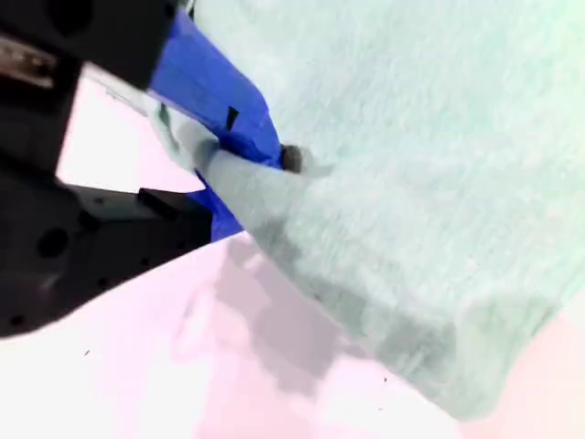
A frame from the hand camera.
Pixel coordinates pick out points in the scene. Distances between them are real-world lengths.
Tell me how far it is between pixel (319, 347) and pixel (550, 377). -> 6.7 centimetres
Is pixel (152, 398) nearer the camera than pixel (316, 336), or is it the reverse? -> pixel (316, 336)
Which one is less deep in the scene, pixel (152, 296) or pixel (314, 408)? -> pixel (314, 408)
Of the two, pixel (550, 377) and pixel (319, 347), which is closest to the camera? -> pixel (550, 377)
